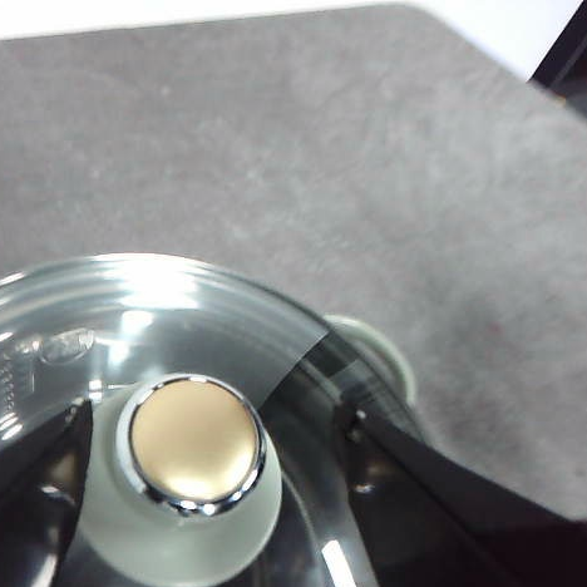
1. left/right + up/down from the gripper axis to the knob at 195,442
Shift 0.6 centimeters to the left and 2.5 centimeters down.
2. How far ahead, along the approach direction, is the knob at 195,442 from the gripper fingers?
2.7 centimeters from the fingertips.
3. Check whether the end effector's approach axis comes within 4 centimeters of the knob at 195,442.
Yes.
